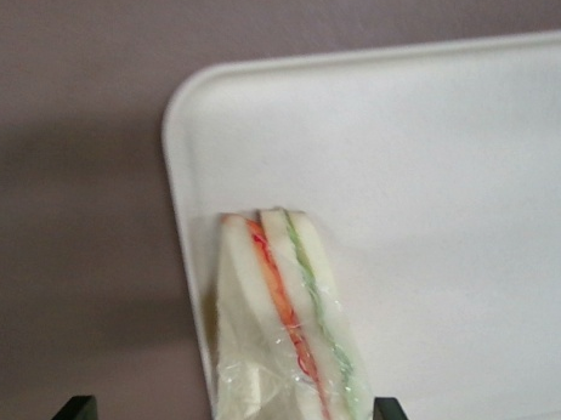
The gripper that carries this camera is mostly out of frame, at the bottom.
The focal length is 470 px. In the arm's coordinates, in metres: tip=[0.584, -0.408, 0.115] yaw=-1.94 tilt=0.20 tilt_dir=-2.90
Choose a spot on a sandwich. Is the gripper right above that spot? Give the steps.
Sandwich: at (289, 357)
Where the gripper would land: (230, 297)
Gap right in the image ≈ 0.025 m
Gap up in the image ≈ -0.013 m
Image right, in the arm's axes = (cos(yaw), sin(yaw)) = (cos(-1.94), sin(-1.94)) = (-0.361, -0.933)
Image up, in the arm's axes = (-sin(yaw), cos(yaw)) = (0.933, -0.361)
Move = gap right · image right + gap up · image up = 0.025 · (-0.361, -0.933) + (-0.013) · (0.933, -0.361) = (-0.021, -0.019) m
New position = tip + move = (0.584, -0.408) + (-0.021, -0.019) = (0.563, -0.427) m
Length of the move = √((-0.021)² + (-0.019)²) = 0.028 m
Lined up (within 0.02 m)? 0.028 ≥ 0.02, so no
